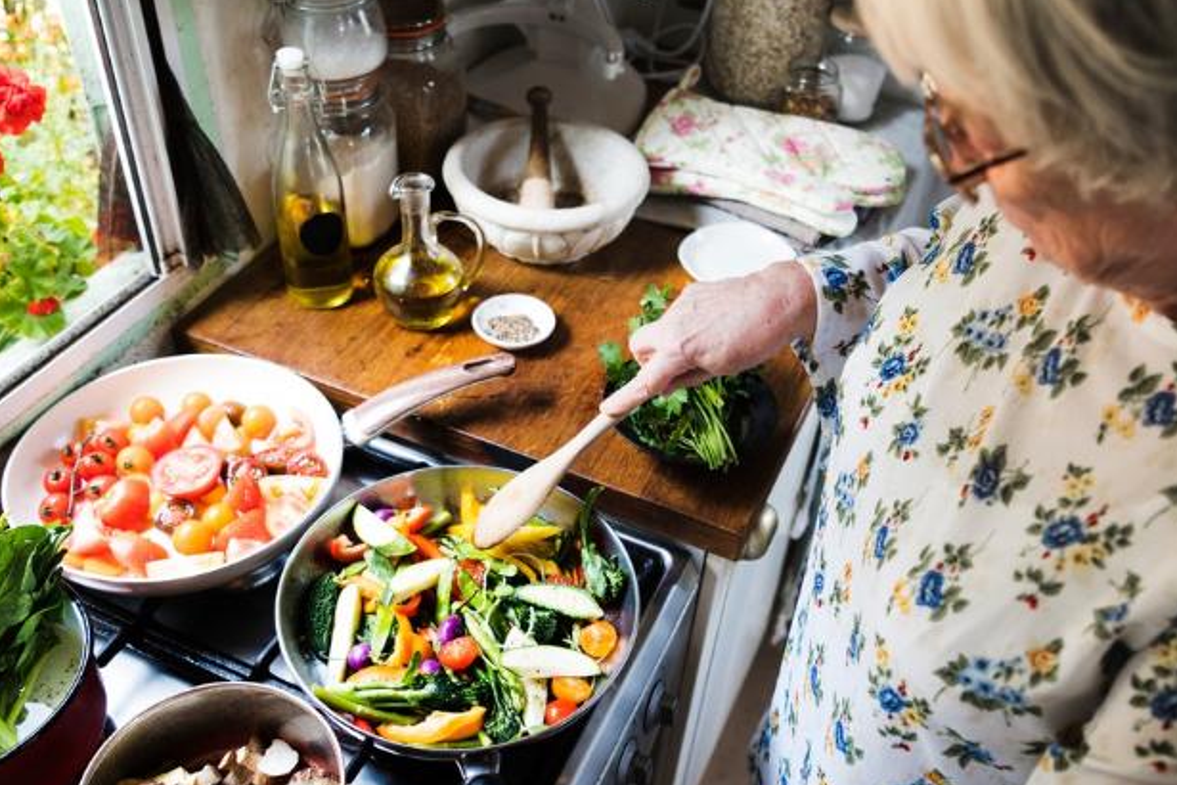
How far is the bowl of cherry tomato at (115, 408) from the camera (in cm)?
104.0
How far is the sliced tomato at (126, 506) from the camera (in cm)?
99.4
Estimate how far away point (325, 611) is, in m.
0.938
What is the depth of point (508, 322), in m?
1.272
